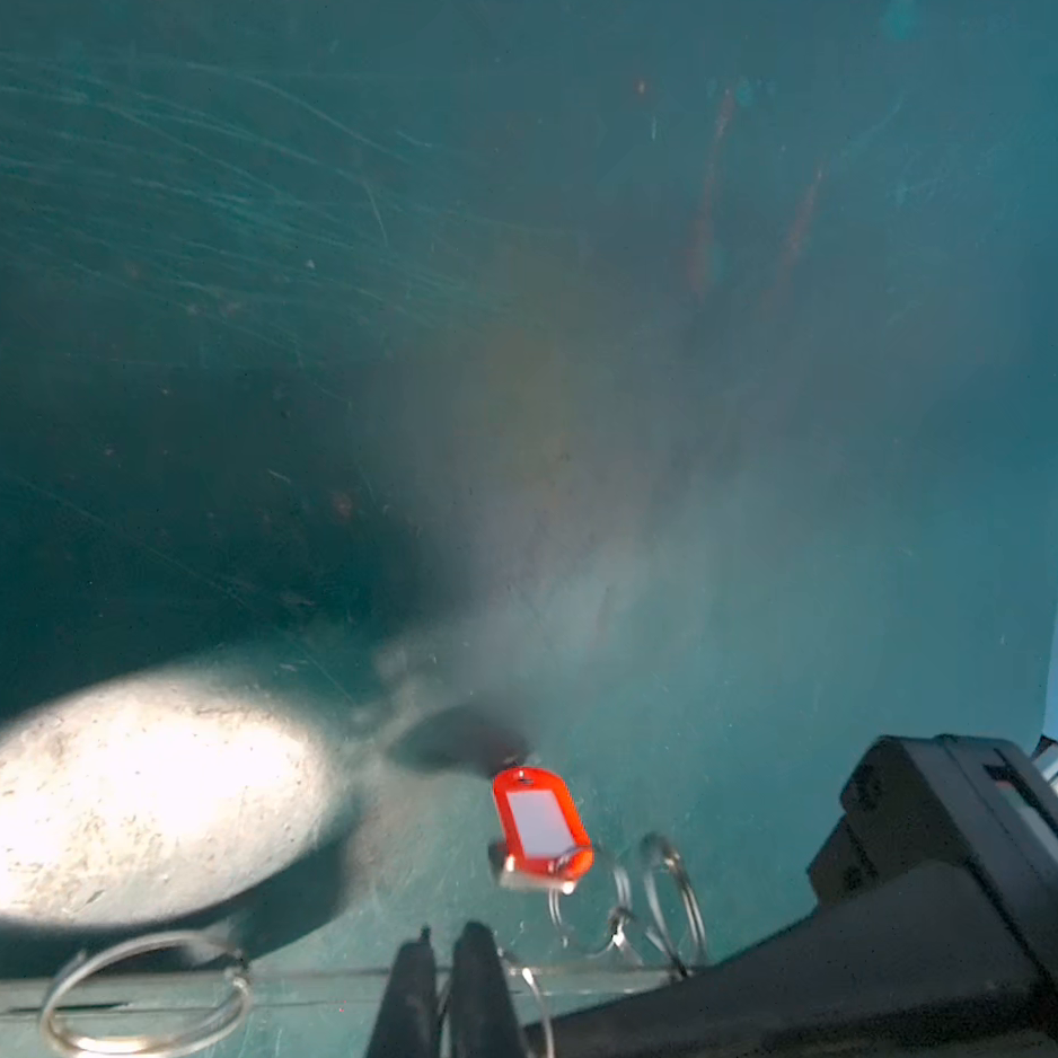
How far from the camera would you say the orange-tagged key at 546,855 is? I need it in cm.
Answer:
Roughly 21.9 centimetres.
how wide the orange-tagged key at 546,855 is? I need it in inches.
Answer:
Roughly 1.0 inches.
